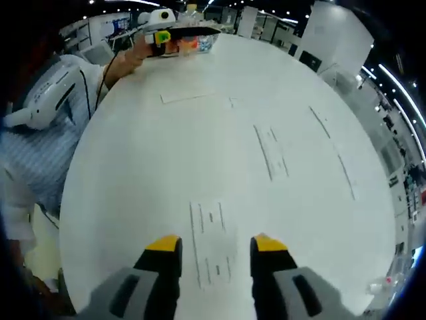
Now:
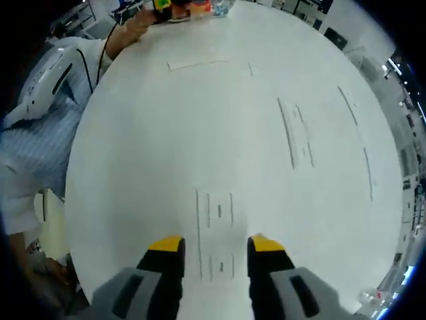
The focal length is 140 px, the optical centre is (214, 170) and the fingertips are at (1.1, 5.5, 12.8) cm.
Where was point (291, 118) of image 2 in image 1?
[266, 139]
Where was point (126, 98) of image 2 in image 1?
[123, 125]
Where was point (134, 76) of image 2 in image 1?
[130, 106]
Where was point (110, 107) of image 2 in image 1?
[109, 132]
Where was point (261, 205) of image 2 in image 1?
[247, 211]
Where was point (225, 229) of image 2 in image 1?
[217, 234]
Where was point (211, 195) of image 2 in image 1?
[202, 204]
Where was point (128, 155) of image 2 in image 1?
[126, 173]
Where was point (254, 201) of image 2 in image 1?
[241, 208]
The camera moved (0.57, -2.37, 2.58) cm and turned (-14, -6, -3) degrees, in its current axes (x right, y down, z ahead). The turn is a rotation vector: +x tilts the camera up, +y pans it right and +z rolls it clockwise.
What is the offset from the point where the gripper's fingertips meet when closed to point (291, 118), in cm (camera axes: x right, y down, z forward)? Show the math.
Match in image 1: (266, 139)
Lens distortion: too large to triangulate
Estimated depth ~ 15.9 cm
Right of the camera ~ 10.3 cm
Down from the camera ~ -7.1 cm
Offset = (right, down, depth) - fingertips = (10.3, -7.1, 15.9) - (1.1, 5.5, 12.8) = (9.2, -12.6, 3.1) cm
Would the fingertips close on that exact spot? no
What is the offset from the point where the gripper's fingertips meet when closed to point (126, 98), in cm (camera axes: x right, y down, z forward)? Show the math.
Match in image 1: (123, 125)
Lens distortion: too large to triangulate
Estimated depth ~ 15.7 cm
Right of the camera ~ -13.1 cm
Down from the camera ~ -10.8 cm
Offset = (right, down, depth) - fingertips = (-13.1, -10.8, 15.7) - (1.1, 5.5, 12.8) = (-14.2, -16.3, 2.9) cm
Would the fingertips close on that exact spot? no
